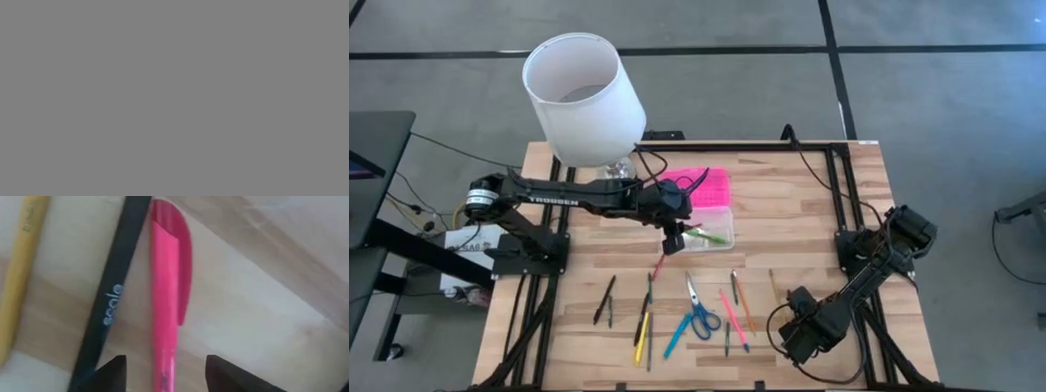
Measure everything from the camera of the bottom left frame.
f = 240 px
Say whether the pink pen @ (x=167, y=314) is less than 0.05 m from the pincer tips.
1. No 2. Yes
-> 2.
